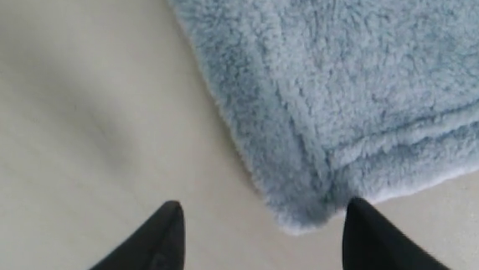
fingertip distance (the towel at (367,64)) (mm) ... 55
